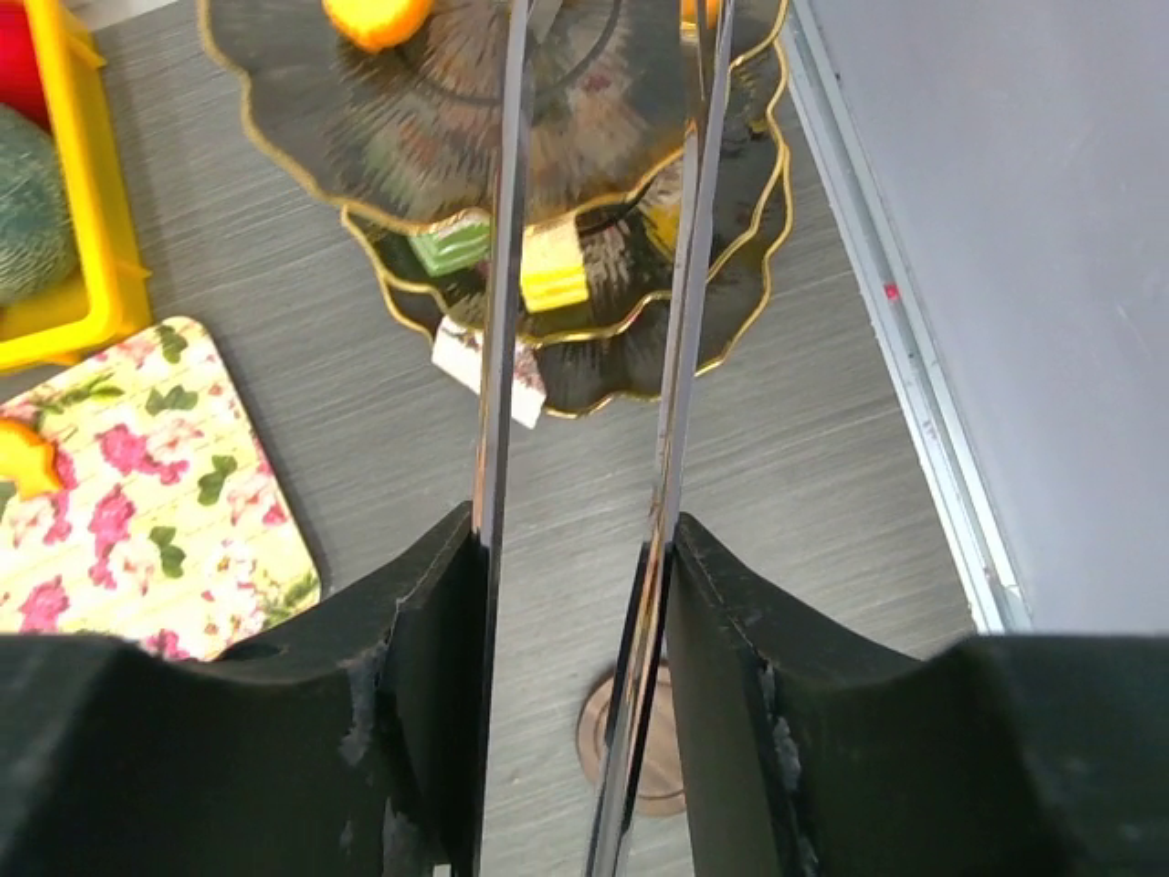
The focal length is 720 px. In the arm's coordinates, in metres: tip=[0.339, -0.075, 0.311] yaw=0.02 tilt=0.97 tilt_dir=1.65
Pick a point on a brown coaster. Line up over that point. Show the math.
Brown coaster: at (660, 793)
Where the gripper would land: (625, 514)
Gap right in the picture ≈ 0.022 m
Gap up in the picture ≈ -0.163 m
Picture right, in the arm's axes = (cos(yaw), sin(yaw)) = (cos(0.02), sin(0.02)) = (1.000, 0.020)
Picture up, in the arm's axes = (-sin(yaw), cos(yaw)) = (-0.020, 1.000)
Move = gap right * picture right + gap up * picture up = 0.022 * (1.000, 0.020) + (-0.163) * (-0.020, 1.000) = (0.025, -0.163) m
Goal = tip + move = (0.339, -0.075) + (0.025, -0.163) = (0.364, -0.238) m
Distance to move = sqrt(0.025^2 + (-0.163)^2) = 0.165 m
Lined up to begin with (within 0.02 m)? 0.165 >= 0.02, so no
